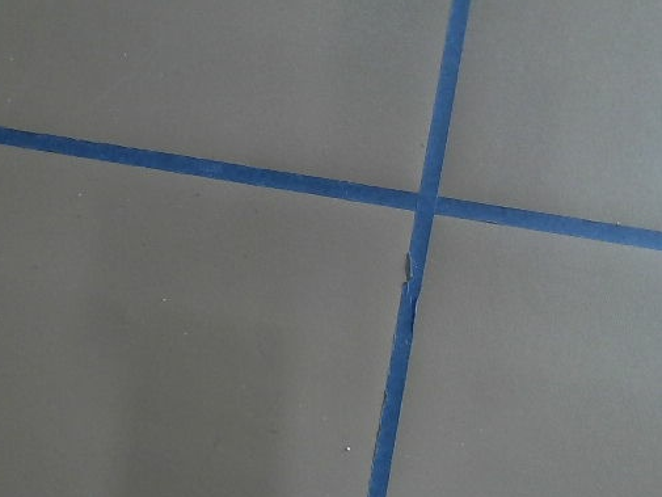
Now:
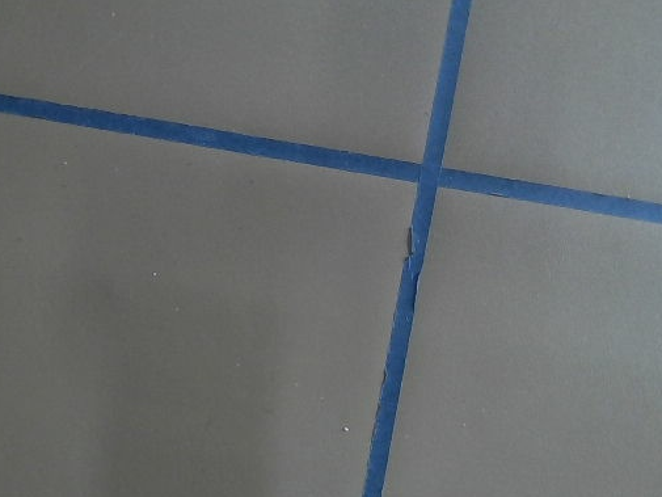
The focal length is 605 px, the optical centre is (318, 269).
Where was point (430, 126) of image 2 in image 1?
[426, 157]
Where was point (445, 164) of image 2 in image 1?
[440, 193]
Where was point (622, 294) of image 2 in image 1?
[613, 316]
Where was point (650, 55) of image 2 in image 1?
[637, 88]
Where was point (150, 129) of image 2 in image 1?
[159, 162]
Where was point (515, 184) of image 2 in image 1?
[509, 211]
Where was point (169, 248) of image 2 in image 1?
[178, 275]
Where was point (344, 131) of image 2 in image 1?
[343, 163]
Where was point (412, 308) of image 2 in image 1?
[410, 331]
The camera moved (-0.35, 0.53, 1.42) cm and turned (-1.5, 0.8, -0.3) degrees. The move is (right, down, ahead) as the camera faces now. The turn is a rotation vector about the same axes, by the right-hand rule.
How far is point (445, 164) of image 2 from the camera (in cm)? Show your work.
Match in image 1: (440, 193)
Lens distortion: small
Corrected for the turn = (440, 193) rotated by (1.5, -0.8, 0.3) degrees = (432, 178)
Disparity in y = 178 - 164 = 14 px
Pixels from centre = 178 - 269 = -91 px
Depth = (focal length × move down - pixels from centre × move ahead) / disparity = (605 × 0.53 - (-91) × 1.42) / 14 = (320.65 - (-129.22)) / 14 = 449.87 / 14 = 32.1 cm
